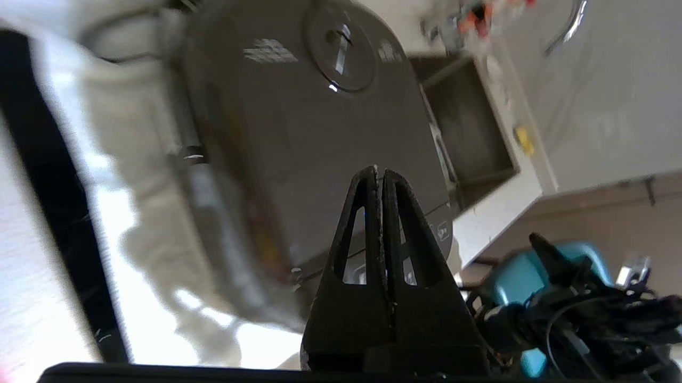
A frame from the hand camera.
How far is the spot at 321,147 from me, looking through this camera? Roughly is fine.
31 centimeters

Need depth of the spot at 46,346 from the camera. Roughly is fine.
32 centimeters

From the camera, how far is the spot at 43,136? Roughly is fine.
36 centimeters

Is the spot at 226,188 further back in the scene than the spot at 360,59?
No

